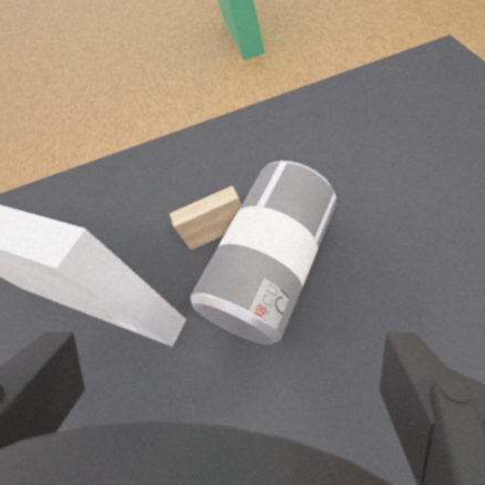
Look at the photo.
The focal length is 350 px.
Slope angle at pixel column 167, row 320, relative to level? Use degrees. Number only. 90
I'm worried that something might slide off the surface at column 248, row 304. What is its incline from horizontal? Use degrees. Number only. 29
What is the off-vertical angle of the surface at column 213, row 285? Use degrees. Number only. 73
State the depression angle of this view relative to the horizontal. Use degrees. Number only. 55
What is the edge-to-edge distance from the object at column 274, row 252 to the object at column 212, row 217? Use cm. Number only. 0.9
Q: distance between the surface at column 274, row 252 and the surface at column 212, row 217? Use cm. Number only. 8.9
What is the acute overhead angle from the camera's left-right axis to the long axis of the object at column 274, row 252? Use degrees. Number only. 63
